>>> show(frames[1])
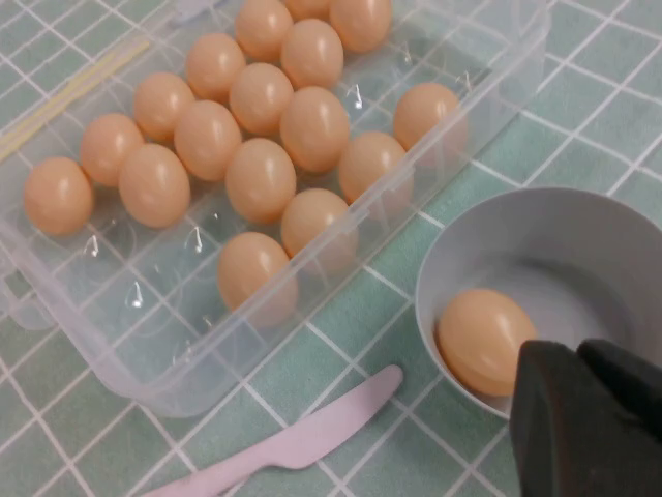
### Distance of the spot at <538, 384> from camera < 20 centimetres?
yes

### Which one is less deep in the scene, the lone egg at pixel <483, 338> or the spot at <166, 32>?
the lone egg at pixel <483, 338>

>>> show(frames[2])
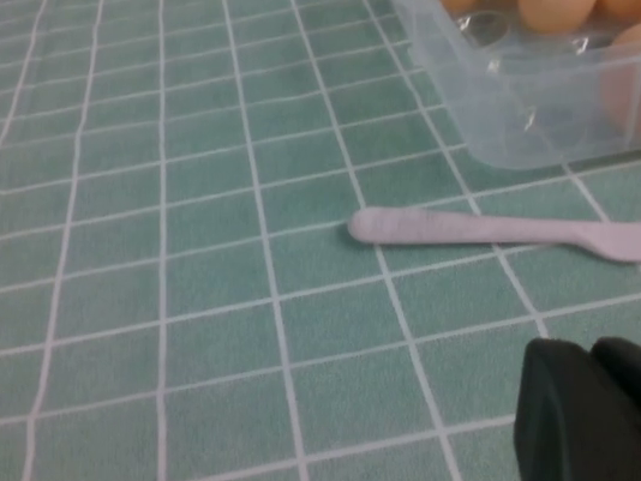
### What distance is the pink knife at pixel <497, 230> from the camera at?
around 31.5 centimetres

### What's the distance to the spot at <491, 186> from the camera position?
around 34.4 centimetres

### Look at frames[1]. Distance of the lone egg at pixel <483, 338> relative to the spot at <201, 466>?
around 16.1 centimetres

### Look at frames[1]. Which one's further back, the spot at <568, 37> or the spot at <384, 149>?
the spot at <568, 37>

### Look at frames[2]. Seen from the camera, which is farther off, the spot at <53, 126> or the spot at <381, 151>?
the spot at <53, 126>

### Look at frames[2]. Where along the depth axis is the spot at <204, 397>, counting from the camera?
around 27.5 centimetres

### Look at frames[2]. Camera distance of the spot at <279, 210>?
around 35.2 centimetres

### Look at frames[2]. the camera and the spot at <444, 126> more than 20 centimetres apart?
yes

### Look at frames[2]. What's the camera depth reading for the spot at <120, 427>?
around 27.0 centimetres

